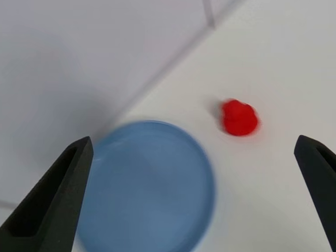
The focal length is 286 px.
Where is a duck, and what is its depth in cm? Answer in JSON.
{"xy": [239, 118], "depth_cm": 35.4}
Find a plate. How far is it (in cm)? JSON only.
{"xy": [147, 198], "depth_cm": 38.3}
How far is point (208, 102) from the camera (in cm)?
40.8
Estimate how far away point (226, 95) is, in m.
0.404
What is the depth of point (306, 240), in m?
0.318
